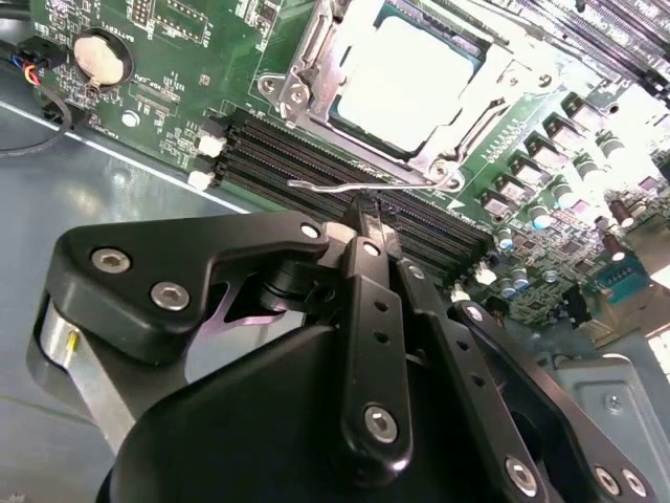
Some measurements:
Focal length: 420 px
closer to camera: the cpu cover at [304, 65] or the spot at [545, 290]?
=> the cpu cover at [304, 65]
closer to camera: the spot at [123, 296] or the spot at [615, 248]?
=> the spot at [123, 296]
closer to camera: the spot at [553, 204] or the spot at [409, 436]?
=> the spot at [409, 436]
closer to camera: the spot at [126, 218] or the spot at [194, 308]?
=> the spot at [194, 308]
